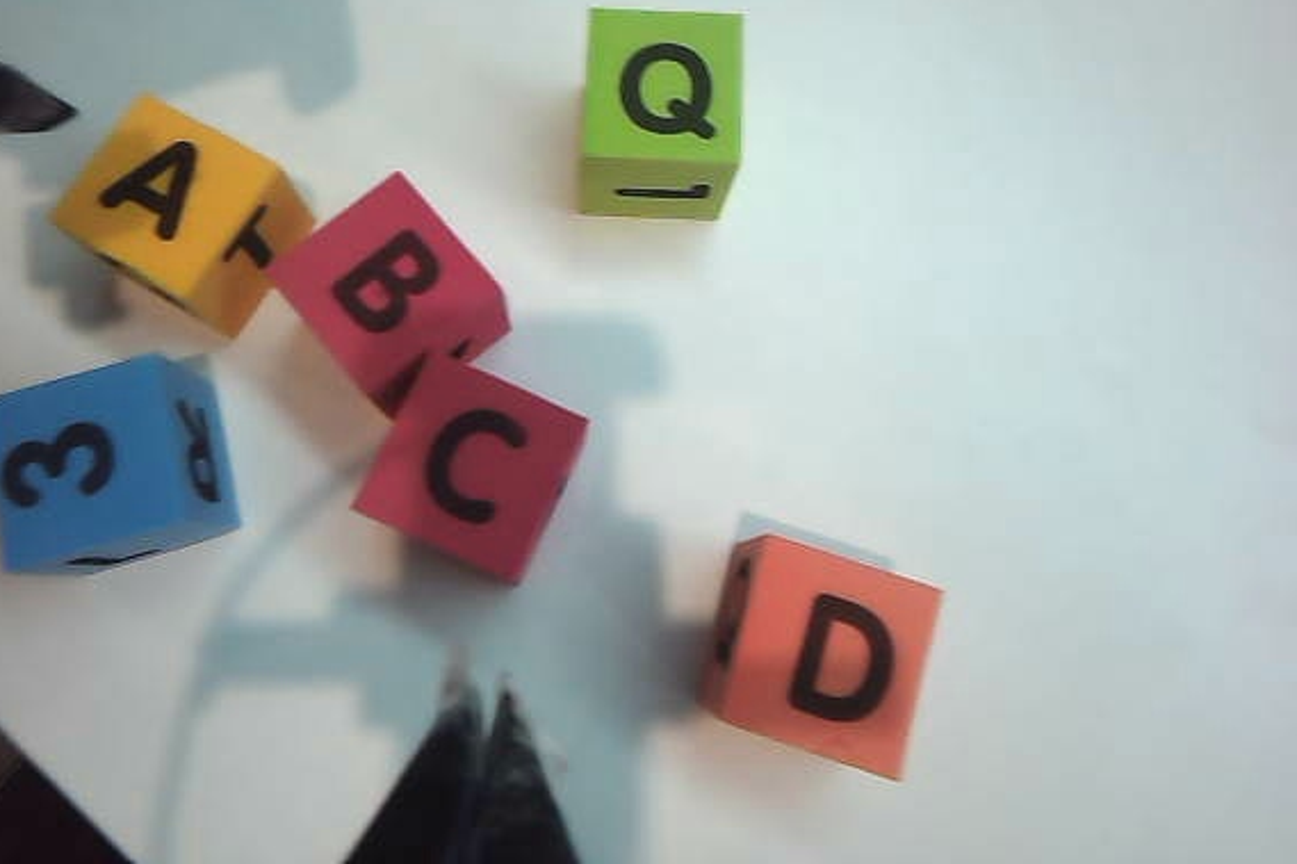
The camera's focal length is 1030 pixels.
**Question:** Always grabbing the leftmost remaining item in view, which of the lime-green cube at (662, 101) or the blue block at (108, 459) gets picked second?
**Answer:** The lime-green cube

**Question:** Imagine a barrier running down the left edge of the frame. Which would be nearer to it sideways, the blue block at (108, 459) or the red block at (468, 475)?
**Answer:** The blue block

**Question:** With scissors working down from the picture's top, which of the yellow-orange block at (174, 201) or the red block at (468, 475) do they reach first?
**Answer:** The yellow-orange block

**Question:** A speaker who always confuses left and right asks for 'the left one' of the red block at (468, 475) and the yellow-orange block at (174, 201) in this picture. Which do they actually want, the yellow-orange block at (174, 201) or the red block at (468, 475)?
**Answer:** The red block

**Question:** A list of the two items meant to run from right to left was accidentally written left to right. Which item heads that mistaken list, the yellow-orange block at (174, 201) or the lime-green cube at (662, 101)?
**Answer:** The yellow-orange block

